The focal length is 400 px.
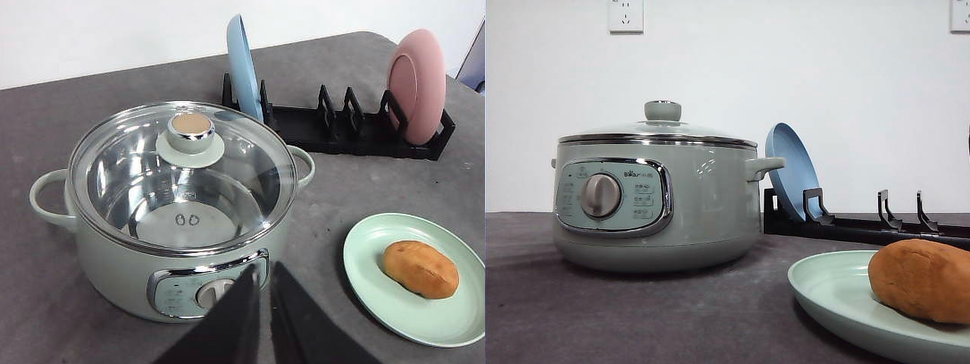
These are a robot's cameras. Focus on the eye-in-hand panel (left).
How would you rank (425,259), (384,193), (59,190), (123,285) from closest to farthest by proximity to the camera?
1. (123,285)
2. (425,259)
3. (59,190)
4. (384,193)

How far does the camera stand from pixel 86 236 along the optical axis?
1.315ft

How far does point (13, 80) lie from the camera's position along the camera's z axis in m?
0.77

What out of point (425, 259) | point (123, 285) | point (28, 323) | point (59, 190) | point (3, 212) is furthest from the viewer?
point (59, 190)

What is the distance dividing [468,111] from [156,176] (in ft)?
2.44

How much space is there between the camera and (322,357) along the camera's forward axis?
74mm

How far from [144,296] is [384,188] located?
1.439ft

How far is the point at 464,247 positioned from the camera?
1.850 ft

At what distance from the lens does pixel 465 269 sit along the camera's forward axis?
0.55 metres

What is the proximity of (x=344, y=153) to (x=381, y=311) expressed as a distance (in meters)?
0.32

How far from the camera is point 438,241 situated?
1.905 ft

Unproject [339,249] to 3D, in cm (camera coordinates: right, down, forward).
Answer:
(13.8, 9.5, 56.8)

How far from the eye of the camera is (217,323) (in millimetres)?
89

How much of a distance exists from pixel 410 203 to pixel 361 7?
2.353 ft

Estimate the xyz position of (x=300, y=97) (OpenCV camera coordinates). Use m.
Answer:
(0.125, -0.181, 0.862)

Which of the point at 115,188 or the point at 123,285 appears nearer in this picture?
the point at 123,285

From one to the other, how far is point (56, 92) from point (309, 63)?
56.3cm

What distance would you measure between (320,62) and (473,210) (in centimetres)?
52.4

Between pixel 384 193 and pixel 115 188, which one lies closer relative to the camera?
pixel 115 188

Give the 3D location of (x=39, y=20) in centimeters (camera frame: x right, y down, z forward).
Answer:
(-34.8, -27.7, 72.0)

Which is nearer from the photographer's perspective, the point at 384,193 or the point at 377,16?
the point at 384,193

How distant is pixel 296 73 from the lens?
0.94 m

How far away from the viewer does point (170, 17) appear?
2.781 feet
